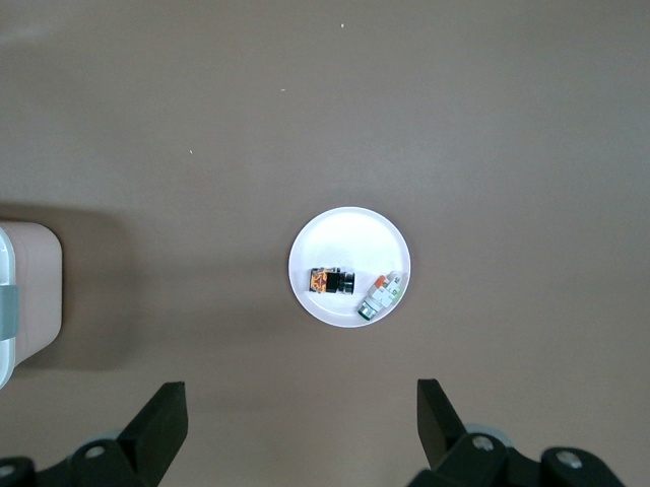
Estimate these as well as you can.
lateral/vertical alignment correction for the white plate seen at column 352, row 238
It needs 54 mm right and 18 mm up.
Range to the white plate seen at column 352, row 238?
Looks like 604 mm.
